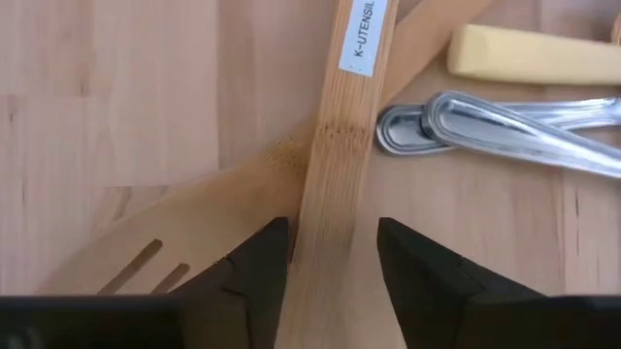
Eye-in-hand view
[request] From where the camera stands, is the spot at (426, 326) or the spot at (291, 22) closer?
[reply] the spot at (426, 326)
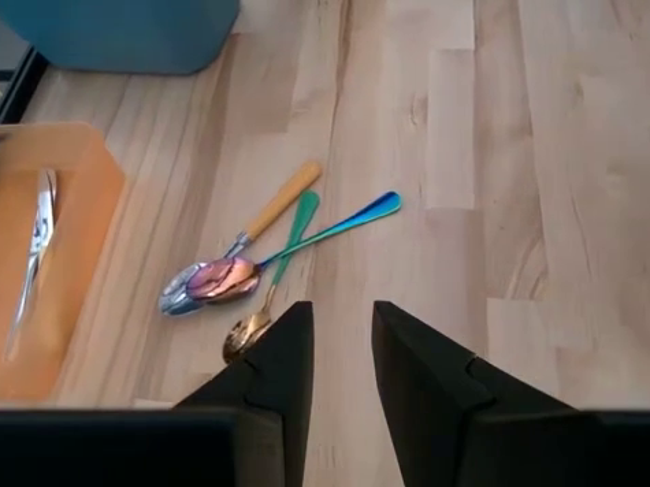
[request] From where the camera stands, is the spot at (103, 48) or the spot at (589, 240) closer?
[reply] the spot at (589, 240)
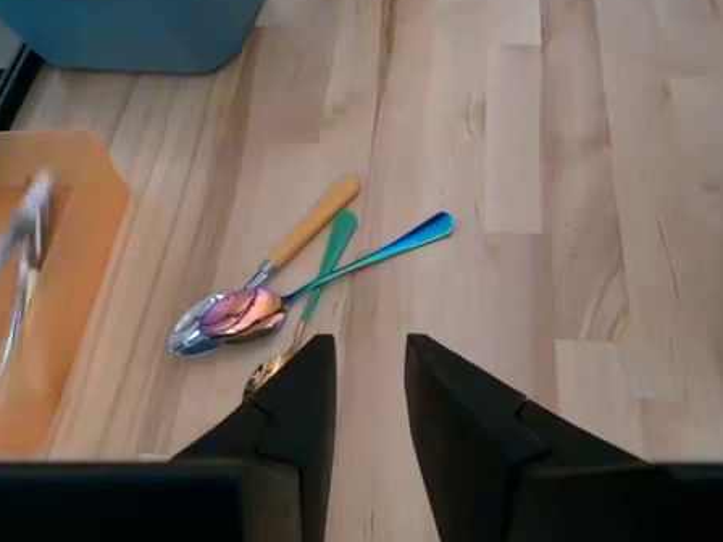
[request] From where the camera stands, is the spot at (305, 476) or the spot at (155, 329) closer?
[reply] the spot at (305, 476)
